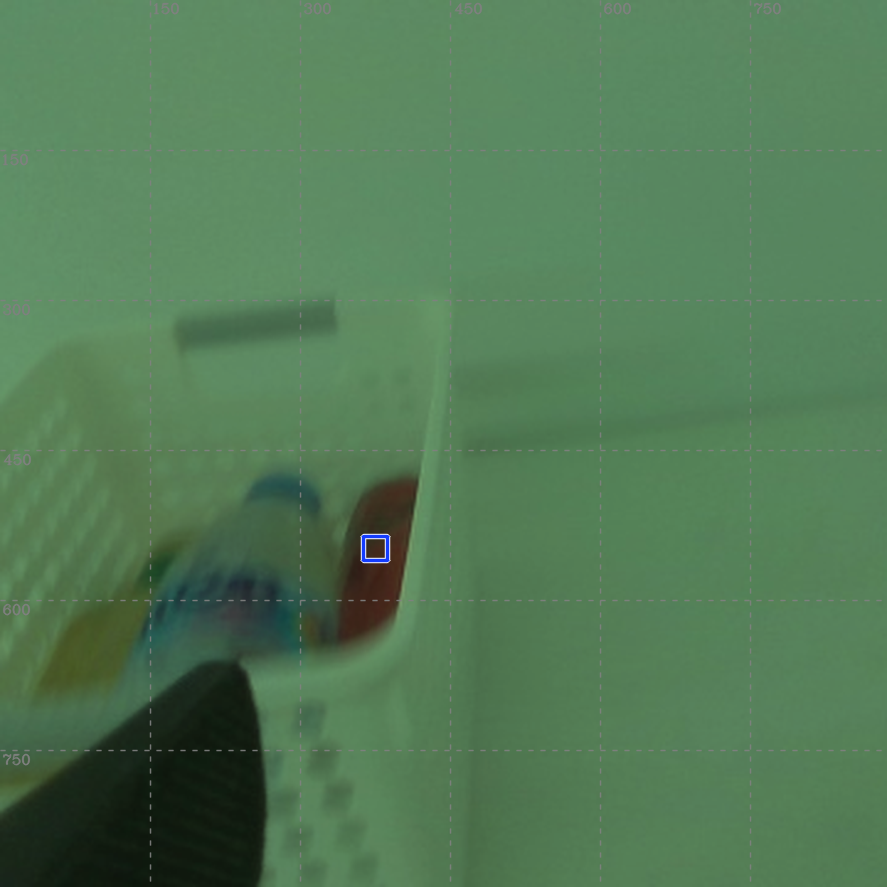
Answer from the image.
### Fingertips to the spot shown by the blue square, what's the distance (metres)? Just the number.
0.336

